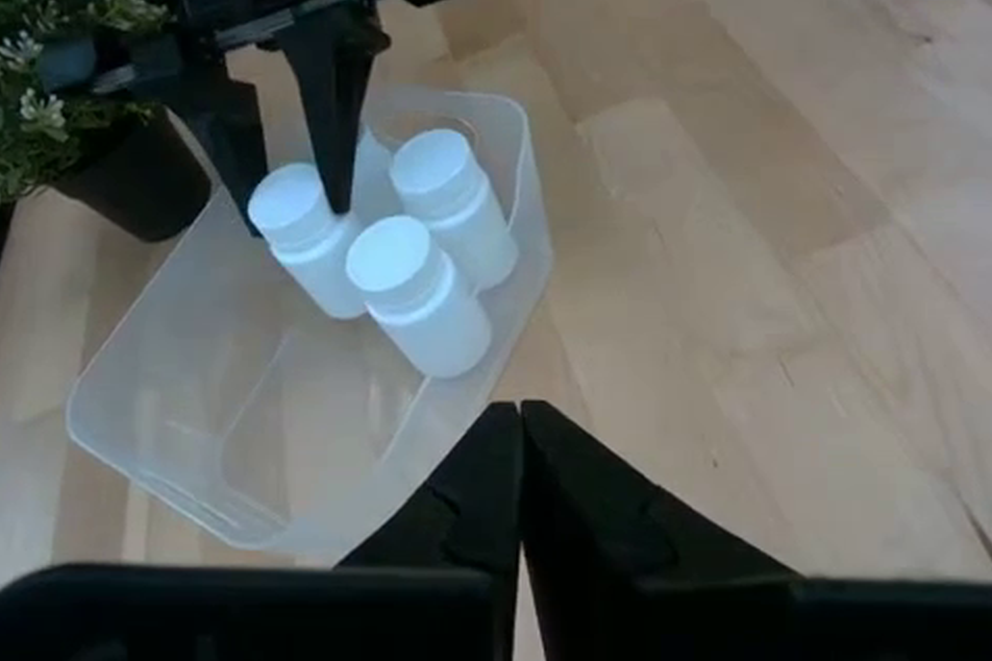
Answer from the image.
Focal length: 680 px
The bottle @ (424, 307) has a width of 3.8 cm.
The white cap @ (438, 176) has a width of 3.4 cm.
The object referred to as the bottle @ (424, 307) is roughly 7.6 cm long.
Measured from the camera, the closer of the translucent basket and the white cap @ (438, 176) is the white cap.
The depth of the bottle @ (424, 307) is 26.5 cm.
